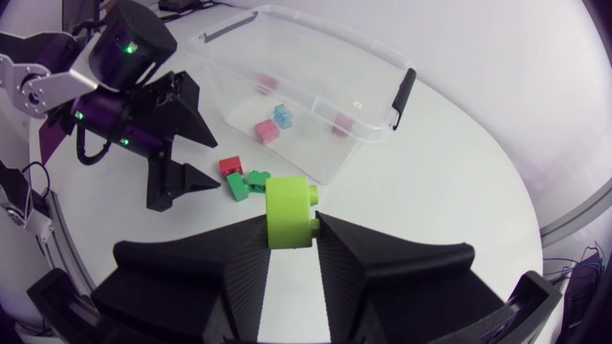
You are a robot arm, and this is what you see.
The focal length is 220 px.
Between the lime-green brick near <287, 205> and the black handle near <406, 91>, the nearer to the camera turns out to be the lime-green brick.
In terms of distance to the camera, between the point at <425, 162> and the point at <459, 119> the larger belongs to the point at <459, 119>.
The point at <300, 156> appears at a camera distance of 329 mm.
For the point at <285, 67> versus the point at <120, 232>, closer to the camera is the point at <120, 232>.
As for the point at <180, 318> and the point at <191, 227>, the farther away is the point at <191, 227>.
